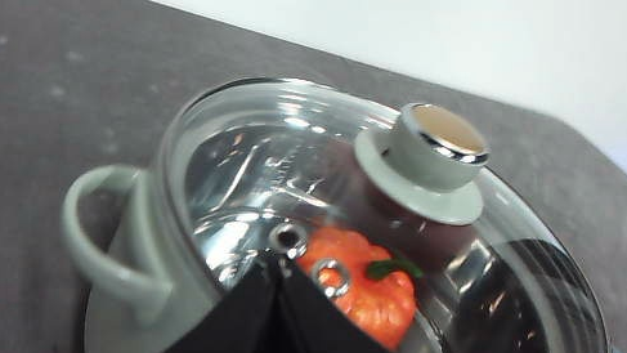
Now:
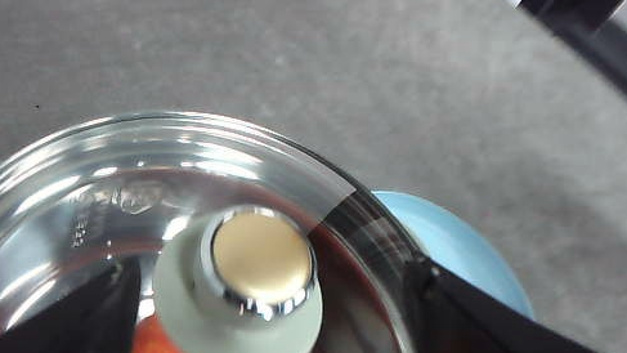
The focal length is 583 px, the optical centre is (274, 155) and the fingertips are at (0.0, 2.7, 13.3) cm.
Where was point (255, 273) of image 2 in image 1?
[442, 134]
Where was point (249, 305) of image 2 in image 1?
[438, 146]
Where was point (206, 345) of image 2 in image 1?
[395, 181]
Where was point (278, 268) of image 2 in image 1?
[458, 138]
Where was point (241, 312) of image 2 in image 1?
[432, 148]
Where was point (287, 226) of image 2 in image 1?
[465, 125]
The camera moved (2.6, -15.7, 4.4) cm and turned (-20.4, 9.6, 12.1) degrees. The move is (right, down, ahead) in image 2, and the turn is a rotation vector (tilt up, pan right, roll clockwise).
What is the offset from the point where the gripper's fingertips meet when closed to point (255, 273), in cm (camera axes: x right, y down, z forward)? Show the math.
In image 1: (442, 134)
Lens distortion: small
Without the rotation = (442, 134) rotated by (20.4, -9.6, -12.1) degrees = (319, -108)
Disparity in y = -108 - 273 = -381 px
Pixels from centre = -108 - 155 = -263 px
Depth = (focal length * move down - pixels from centre * move ahead) / disparity = (583 * (-15.7) - (-263) * 4.4) / (-381) = (-9153.1 - (-1157.2)) / (-381) = -7995.9 / (-381) = 21.0 cm
Right of the camera = (x - centre x) * depth / focal length = (255 - 274) * 21.0 / 583 = -0.7 cm
Down from the camera = (y - centre y) * depth / focal length = (273 - 155) * 21.0 / 583 = 4.3 cm
From the fingertips = (right, down, depth) - fingertips = (-0.7, 4.3, 21.0) - (0.0, 2.7, 13.3) = (-0.7, 1.6, 7.7) cm
Between the fingers? no
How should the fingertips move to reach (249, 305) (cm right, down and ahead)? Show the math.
In image 1: (438, 146)
Lens distortion: small
Without the rotation = (438, 146) rotated by (20.4, -9.6, -12.1) degrees = (317, -94)
Disparity in y = -94 - 305 = -399 px
Pixels from centre = -94 - 155 = -249 px
Depth = (focal length * move down - pixels from centre * move ahead) / disparity = (583 * (-15.7) - (-249) * 4.4) / (-399) = (-9153.1 - (-1095.6)) / (-399) = -8057.5 / (-399) = 20.2 cm
Right of the camera = (x - centre x) * depth / focal length = (249 - 274) * 20.2 / 583 = -0.9 cm
Down from the camera = (y - centre y) * depth / focal length = (305 - 155) * 20.2 / 583 = 5.2 cm
From the fingertips = (right, down, depth) - fingertips = (-0.9, 5.2, 20.2) - (0.0, 2.7, 13.3) = (-0.9, 2.5, 6.9) cm
Between the fingers? no
